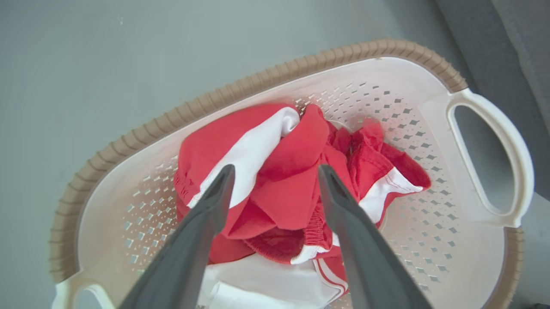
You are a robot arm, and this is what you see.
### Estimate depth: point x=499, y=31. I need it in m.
The camera is 0.209 m from point x=499, y=31.

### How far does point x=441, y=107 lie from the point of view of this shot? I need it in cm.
I'd say 16.8 cm.

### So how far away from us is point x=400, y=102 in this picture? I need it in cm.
The depth is 19.0 cm.

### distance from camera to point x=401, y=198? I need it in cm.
The depth is 23.8 cm.

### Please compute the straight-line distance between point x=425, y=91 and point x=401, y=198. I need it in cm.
Roughly 12.3 cm in a straight line.

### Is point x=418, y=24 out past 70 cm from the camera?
No

